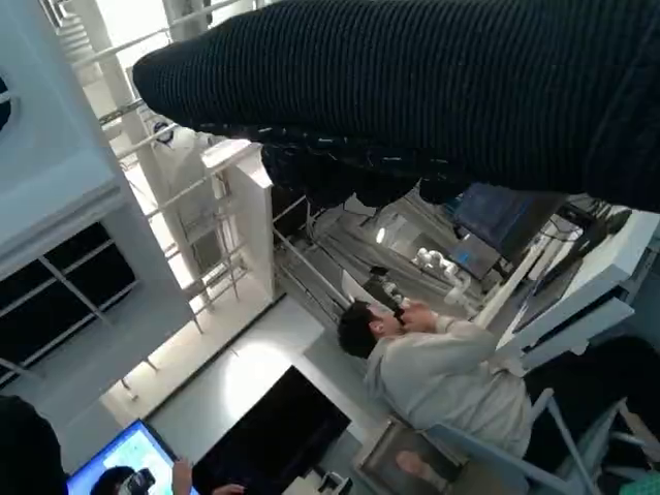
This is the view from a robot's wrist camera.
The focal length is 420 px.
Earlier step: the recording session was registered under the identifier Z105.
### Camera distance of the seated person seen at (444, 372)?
1.27 meters

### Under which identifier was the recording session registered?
Identifier Z105

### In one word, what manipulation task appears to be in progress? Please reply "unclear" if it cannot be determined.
Unclear

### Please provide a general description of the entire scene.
The view is tilted and shows an indoor workspace with metal railings, screens and desks, with a large dark ribbed object across the top. A dark-haired person in a light-coloured top sits on a chair with hands raised near the face. Part of another person and a lit screen are visible at the lower left.

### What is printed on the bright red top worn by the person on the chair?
The top is pale, not bright red.

